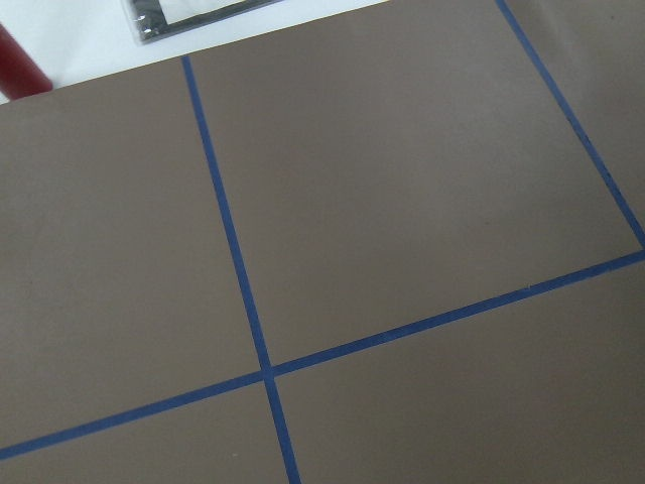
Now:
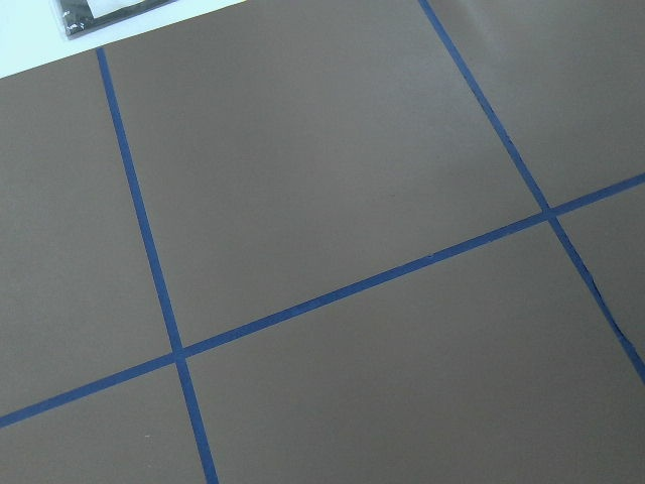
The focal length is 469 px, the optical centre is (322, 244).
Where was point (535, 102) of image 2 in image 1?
[633, 135]
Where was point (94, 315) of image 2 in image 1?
[181, 326]
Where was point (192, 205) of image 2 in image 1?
[282, 220]
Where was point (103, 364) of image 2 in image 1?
[190, 378]
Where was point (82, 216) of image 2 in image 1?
[170, 224]
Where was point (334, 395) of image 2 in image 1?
[428, 427]
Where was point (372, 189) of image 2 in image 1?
[466, 214]
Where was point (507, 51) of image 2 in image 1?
[603, 82]
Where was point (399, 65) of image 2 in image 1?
[493, 89]
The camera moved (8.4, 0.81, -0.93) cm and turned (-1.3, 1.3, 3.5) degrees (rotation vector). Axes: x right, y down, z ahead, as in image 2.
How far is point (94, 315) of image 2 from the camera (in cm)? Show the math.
Same point in image 1: (181, 326)
Lens distortion: small
Without the rotation = (181, 326) rotated by (1.3, -1.3, -3.5) degrees = (175, 324)
Shift in x = 175 − 94 = 81 px
Pixels from centre = 175 − 322 = -147 px
Depth = (focal length × move right − pixels from centre × move ahead) / shift = (469 × 8.4 − (-147) × (-0.93)) / 81 = (3939.6 − 136.71) / 81 = 3802.89 / 81 = 46.9 cm
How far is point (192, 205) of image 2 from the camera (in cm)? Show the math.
Same point in image 1: (282, 220)
Lens distortion: small
Without the rotation = (282, 220) rotated by (1.3, -1.3, -3.5) degrees = (269, 212)
Shift in x = 269 − 192 = 77 px
Pixels from centre = 269 − 322 = -53 px
Depth = (focal length × move right − pixels from centre × move ahead) / shift = (469 × 8.4 − (-53) × (-0.93)) / 77 = (3939.6 − 49.29) / 77 = 3890.31 / 77 = 50.5 cm
